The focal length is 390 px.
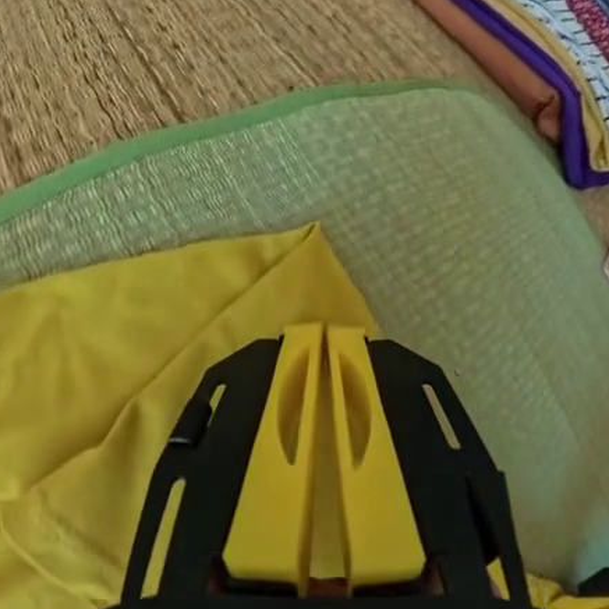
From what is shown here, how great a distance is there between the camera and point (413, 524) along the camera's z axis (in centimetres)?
6.4

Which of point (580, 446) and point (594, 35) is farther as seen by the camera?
point (594, 35)

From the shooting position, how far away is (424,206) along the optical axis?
339 mm

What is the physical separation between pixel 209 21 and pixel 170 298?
297 millimetres

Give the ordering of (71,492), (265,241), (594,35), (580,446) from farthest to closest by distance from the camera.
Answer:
(594,35), (580,446), (265,241), (71,492)

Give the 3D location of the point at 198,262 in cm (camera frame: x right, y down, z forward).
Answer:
(-6.8, -2.7, 24.8)

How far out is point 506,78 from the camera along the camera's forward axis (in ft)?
1.564

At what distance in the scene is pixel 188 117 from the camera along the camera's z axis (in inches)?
11.41

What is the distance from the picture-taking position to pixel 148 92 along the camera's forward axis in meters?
0.282

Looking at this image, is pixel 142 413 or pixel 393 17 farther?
pixel 393 17

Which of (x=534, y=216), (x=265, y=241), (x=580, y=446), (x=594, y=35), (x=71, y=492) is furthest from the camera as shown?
(x=594, y=35)

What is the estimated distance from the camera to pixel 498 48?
456 mm

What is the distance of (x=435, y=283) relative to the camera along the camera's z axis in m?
0.314

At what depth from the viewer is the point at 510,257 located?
36.6cm

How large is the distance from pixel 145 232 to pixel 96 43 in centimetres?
20.2

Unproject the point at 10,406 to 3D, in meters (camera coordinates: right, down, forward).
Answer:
(-0.163, 0.051, 0.177)

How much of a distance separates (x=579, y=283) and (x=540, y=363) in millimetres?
155

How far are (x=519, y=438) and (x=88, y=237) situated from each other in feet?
1.209

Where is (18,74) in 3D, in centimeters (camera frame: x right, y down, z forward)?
(-23.4, -19.3, 24.4)

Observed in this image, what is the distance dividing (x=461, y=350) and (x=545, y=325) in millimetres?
131

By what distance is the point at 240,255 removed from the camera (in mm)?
259

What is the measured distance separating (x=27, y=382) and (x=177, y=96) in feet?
0.791
